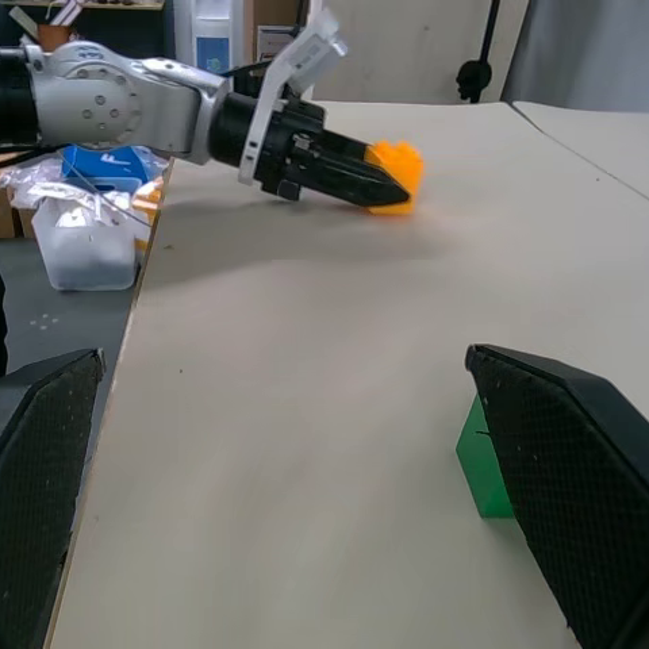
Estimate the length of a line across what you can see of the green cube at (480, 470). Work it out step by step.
Actual size: about 3.6 cm
Endpoints: (466, 421), (495, 518)
Size in the image = sqrt((495 - 466)^2 + (518 - 421)^2) = 101 px
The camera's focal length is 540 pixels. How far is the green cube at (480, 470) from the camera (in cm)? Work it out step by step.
Depth = focal length * actual size / size in the image = 540 * 3.6 / 101 = 19.2 cm
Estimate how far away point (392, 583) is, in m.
0.168
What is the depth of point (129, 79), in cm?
33.0
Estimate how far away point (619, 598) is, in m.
0.063
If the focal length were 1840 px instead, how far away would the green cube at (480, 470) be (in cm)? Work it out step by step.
Depth = focal length * actual size / size in the image = 1840 * 3.6 / 101 = 65.6 cm
